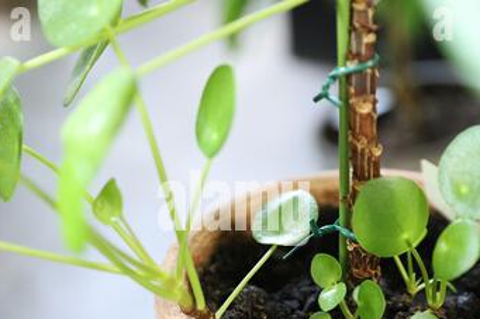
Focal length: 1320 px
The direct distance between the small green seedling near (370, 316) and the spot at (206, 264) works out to 10 cm.
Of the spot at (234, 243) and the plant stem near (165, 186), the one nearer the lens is the plant stem near (165, 186).
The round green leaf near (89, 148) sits 42 cm from the camera.
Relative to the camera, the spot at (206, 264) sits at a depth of 63 cm.
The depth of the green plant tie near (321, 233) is 59 cm.
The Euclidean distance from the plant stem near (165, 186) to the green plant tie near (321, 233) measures 10 cm.
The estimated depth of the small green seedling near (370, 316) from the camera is 56 cm.
